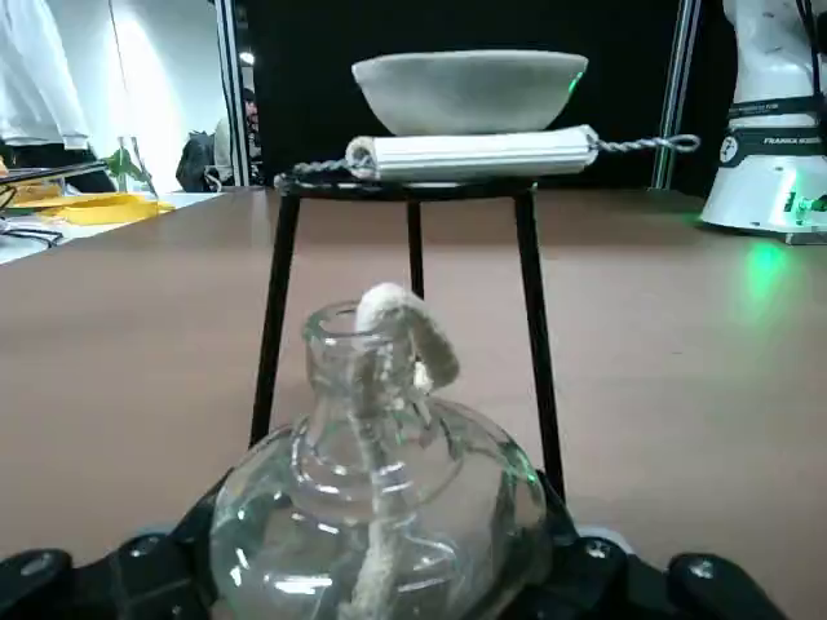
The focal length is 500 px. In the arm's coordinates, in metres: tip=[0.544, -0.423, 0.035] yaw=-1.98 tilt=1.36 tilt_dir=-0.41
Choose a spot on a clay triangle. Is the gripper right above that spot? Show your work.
Clay triangle: pixel (480, 156)
Where the gripper would land: (389, 479)
Offset right in the picture ≈ 0.026 m
Offset up in the picture ≈ 0.003 m
Picture right, in the arm's axes = (cos(yaw), sin(yaw)) = (cos(-1.98), sin(-1.98)) = (-0.398, -0.917)
Picture up, in the arm's axes = (-sin(yaw), cos(yaw)) = (0.917, -0.398)
Move = offset right * picture right + offset up * picture up = 0.026 * (-0.398, -0.917) + 0.003 * (0.917, -0.398) = (-0.008, -0.025) m
Target = tip + move = (0.544, -0.423) + (-0.008, -0.025) = (0.536, -0.448) m
Length of the move = sqrt((-0.008)^2 + (-0.025)^2) = 0.026 m
Lined up (within 0.02 m)? 0.026 >= 0.02, so no
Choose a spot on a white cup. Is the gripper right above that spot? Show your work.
White cup: pixel (471, 92)
Where the gripper would land: (389, 479)
Offset right in the picture ≈ 0.024 m
Offset up in the picture ≈ 0.003 m
Picture right, in the arm's axes = (cos(yaw), sin(yaw)) = (cos(-1.98), sin(-1.98)) = (-0.398, -0.917)
Picture up, in the arm's axes = (-sin(yaw), cos(yaw)) = (0.917, -0.398)
Move = offset right * picture right + offset up * picture up = 0.024 * (-0.398, -0.917) + 0.003 * (0.917, -0.398) = (-0.007, -0.023) m
Target = tip + move = (0.544, -0.423) + (-0.007, -0.023) = (0.537, -0.446) m
Length of the move = sqrt((-0.007)^2 + (-0.023)^2) = 0.024 m
Lined up (within 0.02 m)? 0.024 >= 0.02, so no
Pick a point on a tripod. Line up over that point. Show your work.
Tripod: pixel (538, 322)
Where the gripper would land: (389, 479)
Offset right in the picture ≈ 0.045 m
Offset up in the picture ≈ 0.010 m
Picture right, in the arm's axes = (cos(yaw), sin(yaw)) = (cos(-1.98), sin(-1.98)) = (-0.398, -0.917)
Picture up, in the arm's axes = (-sin(yaw), cos(yaw)) = (0.917, -0.398)
Move = offset right * picture right + offset up * picture up = 0.045 * (-0.398, -0.917) + 0.010 * (0.917, -0.398) = (-0.009, -0.045) m
Target = tip + move = (0.544, -0.423) + (-0.009, -0.045) = (0.535, -0.468) m
Length of the move = sqrt((-0.009)^2 + (-0.045)^2) = 0.046 m
Lined up before the move (within 0.02 m)? 0.046 >= 0.02, so no
